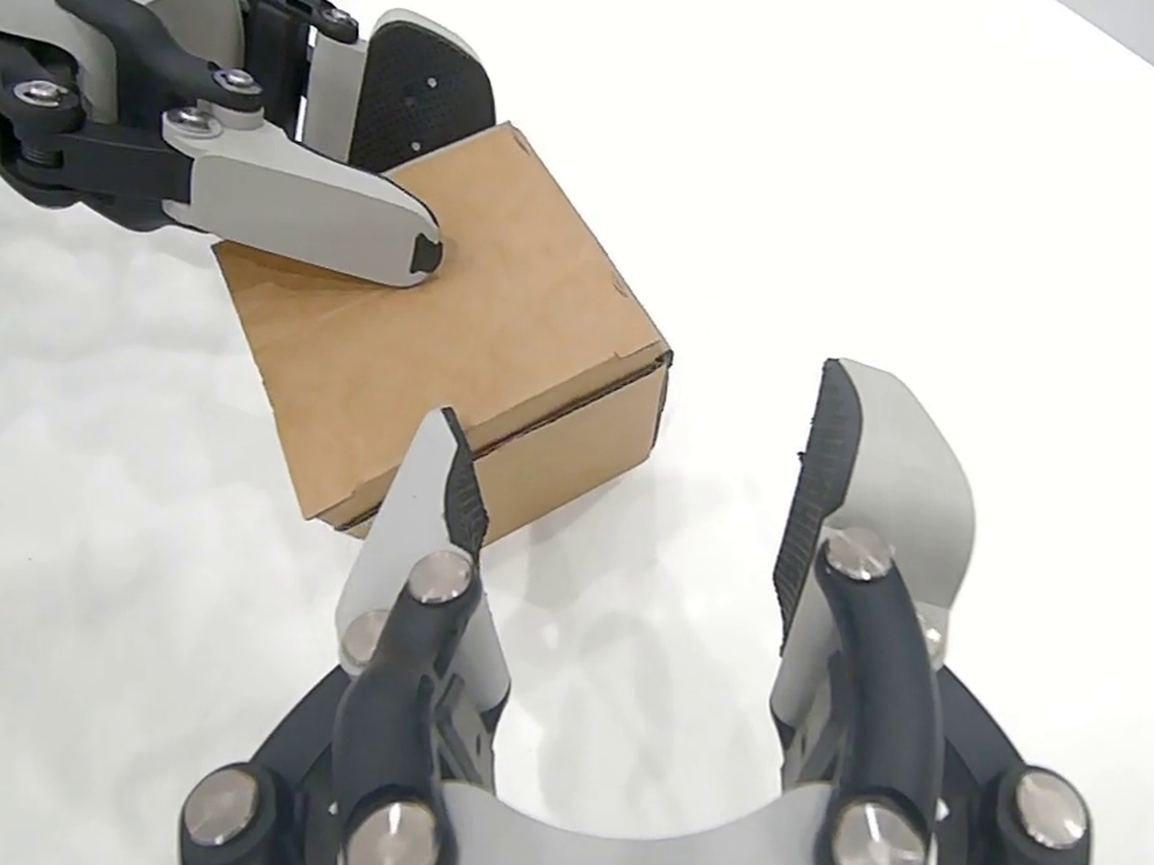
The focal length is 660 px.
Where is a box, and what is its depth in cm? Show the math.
Position in the image: (526, 333)
Opposite edges: (276, 426), (620, 278)
Span in the image = √((620 − 276)² + (426 − 278)²) = 374 px
True span ≈ 8.2 cm
Depth = focal length × true span / span in the image = 660 × 8.2 / 374 = 14.5 cm
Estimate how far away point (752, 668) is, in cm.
20.9
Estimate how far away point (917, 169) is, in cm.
27.7
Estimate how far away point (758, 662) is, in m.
0.210
